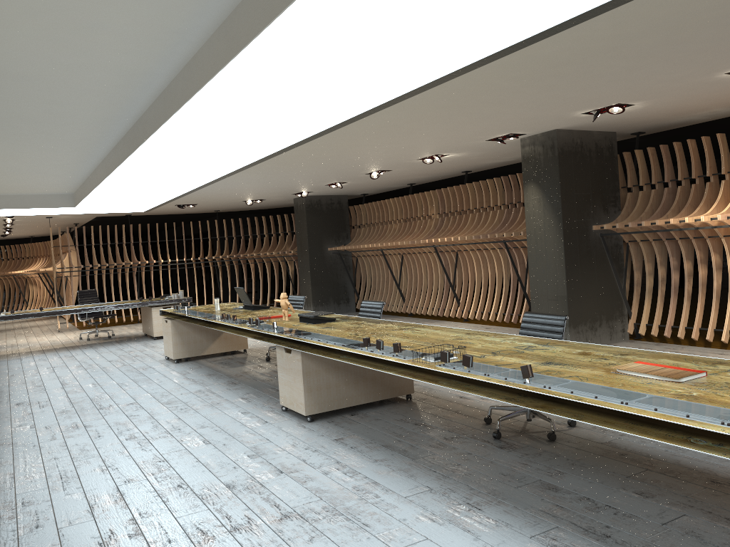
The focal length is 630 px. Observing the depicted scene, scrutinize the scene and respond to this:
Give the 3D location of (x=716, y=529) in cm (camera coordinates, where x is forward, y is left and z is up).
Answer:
(300, -167, -127)

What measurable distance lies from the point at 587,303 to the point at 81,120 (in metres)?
6.15

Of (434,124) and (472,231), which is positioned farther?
(472,231)

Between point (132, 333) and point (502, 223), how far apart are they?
27.0 ft

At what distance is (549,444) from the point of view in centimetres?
440

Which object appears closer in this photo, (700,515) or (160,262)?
(700,515)

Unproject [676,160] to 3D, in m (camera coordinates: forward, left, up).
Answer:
(13.65, -6.72, 2.21)

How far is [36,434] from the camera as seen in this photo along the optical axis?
5.74m

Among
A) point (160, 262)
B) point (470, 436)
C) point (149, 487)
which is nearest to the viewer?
point (149, 487)

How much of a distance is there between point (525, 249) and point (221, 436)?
651cm

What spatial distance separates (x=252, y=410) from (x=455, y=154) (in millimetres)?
5172

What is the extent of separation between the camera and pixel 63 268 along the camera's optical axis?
14.9 m

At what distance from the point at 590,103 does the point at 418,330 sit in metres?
3.14

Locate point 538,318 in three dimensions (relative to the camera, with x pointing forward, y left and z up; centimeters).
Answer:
(492, -135, -43)

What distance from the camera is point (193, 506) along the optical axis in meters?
3.74

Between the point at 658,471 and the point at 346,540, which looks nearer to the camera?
the point at 346,540

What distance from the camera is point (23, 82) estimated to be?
14.4ft

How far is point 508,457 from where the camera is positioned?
4.20 metres

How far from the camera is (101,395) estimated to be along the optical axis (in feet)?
23.6

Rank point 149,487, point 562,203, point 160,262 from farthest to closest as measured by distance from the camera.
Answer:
1. point 160,262
2. point 562,203
3. point 149,487

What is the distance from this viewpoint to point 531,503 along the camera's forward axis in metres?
3.44

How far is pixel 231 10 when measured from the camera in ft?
11.0

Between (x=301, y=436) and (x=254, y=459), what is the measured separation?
1.86 ft
